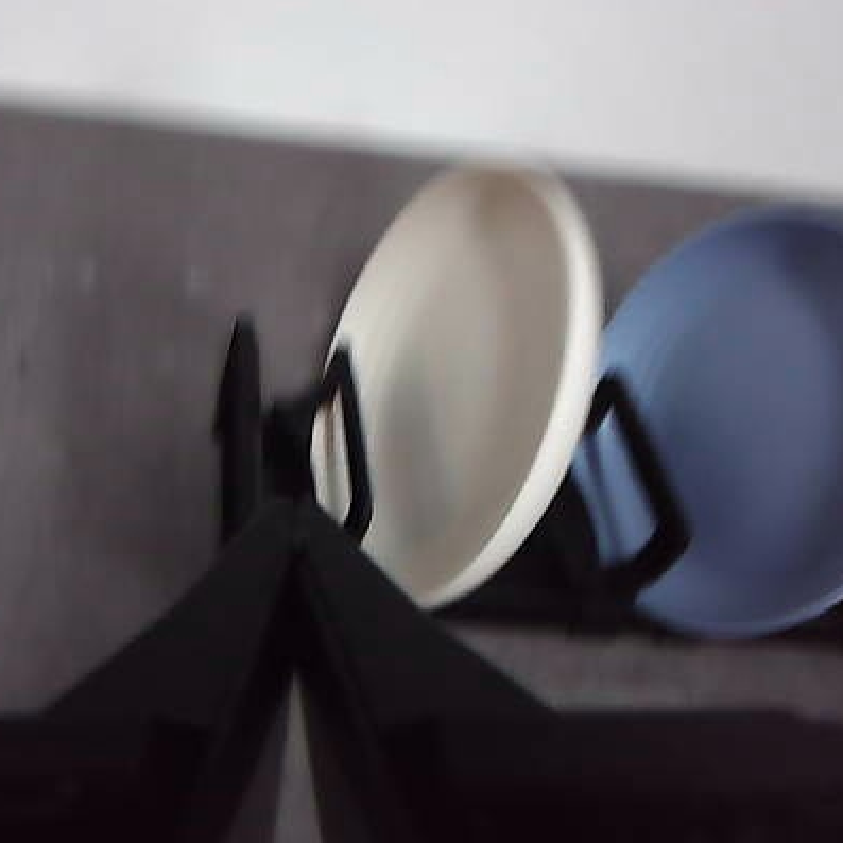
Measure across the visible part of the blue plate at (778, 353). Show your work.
Real size ≈ 18.3 cm
Opposite edges: (753, 210), (812, 616)
Size in pixels = sqrt((812 - 753)^2 + (616 - 210)^2) = 410 px
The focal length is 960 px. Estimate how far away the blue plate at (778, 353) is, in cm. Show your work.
Distance from the camera = focal length * real size / size in pixels = 960 * 18.3 / 410 = 42.8 cm
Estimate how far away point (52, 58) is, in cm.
67.2
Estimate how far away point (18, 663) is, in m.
0.399
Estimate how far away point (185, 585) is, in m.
0.439
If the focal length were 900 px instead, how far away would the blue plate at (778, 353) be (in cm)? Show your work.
Distance from the camera = focal length * real size / size in pixels = 900 * 18.3 / 410 = 40.2 cm
